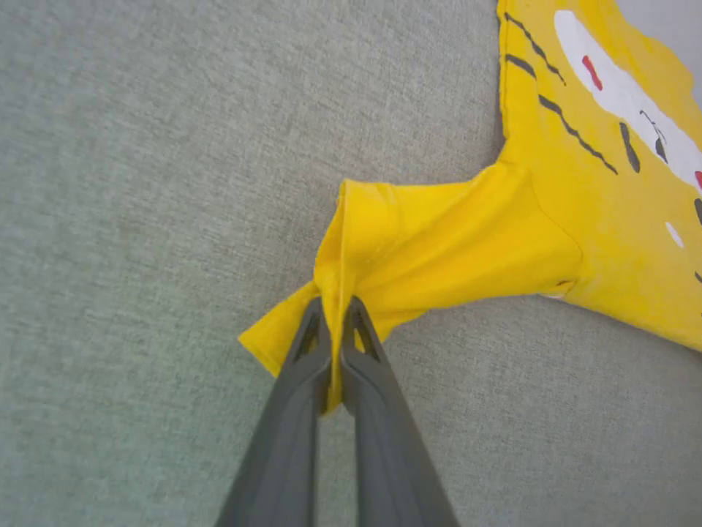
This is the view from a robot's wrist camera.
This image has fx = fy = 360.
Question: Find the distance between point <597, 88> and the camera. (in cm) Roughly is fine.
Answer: 21cm

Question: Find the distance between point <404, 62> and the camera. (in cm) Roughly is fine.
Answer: 14cm

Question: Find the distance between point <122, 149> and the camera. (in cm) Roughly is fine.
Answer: 10cm

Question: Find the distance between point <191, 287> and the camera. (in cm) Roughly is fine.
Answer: 10cm

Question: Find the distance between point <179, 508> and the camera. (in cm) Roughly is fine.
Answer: 10cm

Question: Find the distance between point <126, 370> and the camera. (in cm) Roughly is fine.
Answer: 10cm

